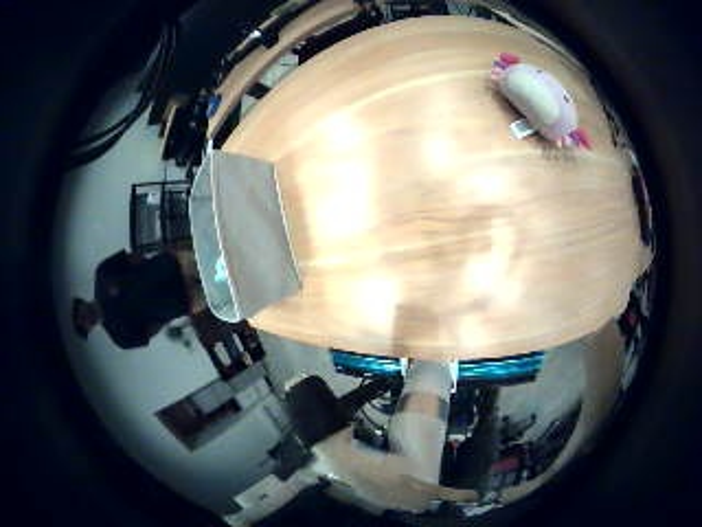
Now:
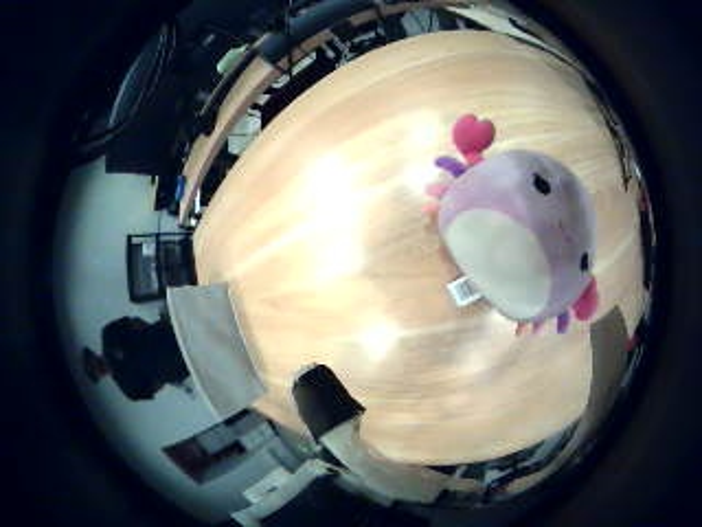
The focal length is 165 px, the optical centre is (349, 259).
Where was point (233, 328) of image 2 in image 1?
[275, 205]
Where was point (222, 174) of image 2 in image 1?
[236, 121]
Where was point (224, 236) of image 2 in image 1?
[278, 119]
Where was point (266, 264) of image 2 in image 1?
[343, 120]
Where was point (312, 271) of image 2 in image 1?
[404, 113]
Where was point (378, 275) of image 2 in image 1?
[464, 113]
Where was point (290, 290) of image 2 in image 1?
[374, 133]
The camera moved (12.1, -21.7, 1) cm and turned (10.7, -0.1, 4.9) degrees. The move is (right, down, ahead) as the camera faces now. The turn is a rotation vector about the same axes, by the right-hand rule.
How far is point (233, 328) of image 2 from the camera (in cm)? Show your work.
Same point in image 1: (275, 205)
Lens distortion: too large to triangulate
Depth ~ 34.2 cm
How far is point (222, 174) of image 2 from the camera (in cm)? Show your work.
Same point in image 1: (236, 121)
Lens distortion: too large to triangulate
Depth ~ 179.4 cm
